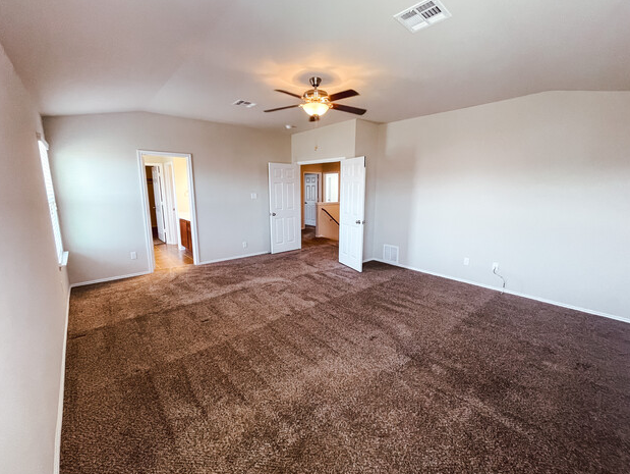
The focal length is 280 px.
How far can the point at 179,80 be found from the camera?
3097 millimetres

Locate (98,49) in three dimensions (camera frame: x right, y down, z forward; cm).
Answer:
(-159, -138, 209)

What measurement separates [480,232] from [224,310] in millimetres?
3881

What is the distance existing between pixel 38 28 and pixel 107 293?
3.42m

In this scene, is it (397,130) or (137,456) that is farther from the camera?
(397,130)

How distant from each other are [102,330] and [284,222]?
4019 millimetres

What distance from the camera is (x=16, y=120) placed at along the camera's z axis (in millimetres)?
2021

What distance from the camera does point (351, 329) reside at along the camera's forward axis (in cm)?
305

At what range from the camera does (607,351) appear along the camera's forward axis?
2.65m

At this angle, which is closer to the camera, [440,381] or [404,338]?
[440,381]

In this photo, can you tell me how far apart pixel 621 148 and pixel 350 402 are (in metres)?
3.99

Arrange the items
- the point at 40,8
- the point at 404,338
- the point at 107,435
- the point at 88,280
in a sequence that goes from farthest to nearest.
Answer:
1. the point at 88,280
2. the point at 404,338
3. the point at 107,435
4. the point at 40,8

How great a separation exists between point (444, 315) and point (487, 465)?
1.92 metres

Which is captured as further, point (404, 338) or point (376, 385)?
point (404, 338)

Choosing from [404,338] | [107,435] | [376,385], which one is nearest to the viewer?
[107,435]

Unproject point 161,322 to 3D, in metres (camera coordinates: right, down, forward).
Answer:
(-1.76, 0.98, 3.22)

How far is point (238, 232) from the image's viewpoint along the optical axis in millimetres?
5936

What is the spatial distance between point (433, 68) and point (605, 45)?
127 cm

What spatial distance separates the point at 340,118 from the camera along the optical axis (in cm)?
489

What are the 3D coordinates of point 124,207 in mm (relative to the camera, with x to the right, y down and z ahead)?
(-3091, -480, 4597)

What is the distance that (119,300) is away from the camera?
383 cm

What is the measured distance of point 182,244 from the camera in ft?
22.5

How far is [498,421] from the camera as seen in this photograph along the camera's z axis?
186cm
